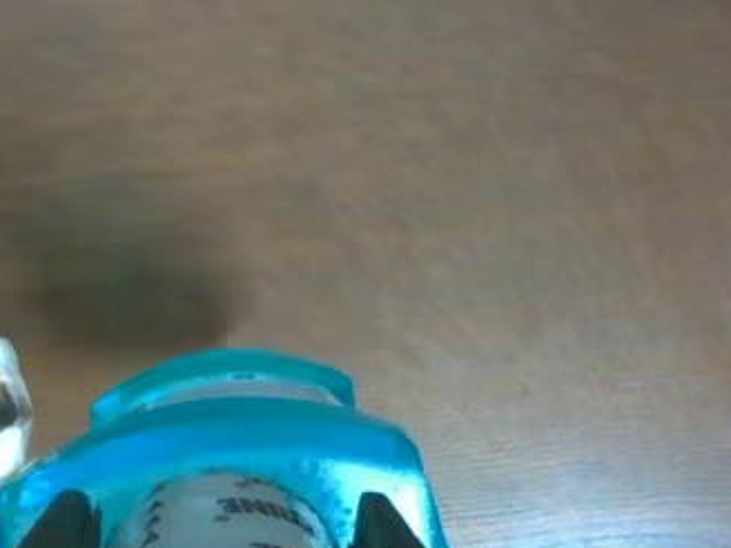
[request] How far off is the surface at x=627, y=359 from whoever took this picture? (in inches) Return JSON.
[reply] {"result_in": 12.1}
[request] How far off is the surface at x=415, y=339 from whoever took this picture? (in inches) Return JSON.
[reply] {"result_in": 11.4}
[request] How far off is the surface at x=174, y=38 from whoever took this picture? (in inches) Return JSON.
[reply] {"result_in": 11.1}
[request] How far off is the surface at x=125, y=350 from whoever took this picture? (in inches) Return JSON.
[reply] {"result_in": 10.5}
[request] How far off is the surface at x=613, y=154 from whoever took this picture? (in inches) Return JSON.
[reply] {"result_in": 12.4}
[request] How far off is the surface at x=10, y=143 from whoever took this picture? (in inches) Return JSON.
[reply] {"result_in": 10.4}
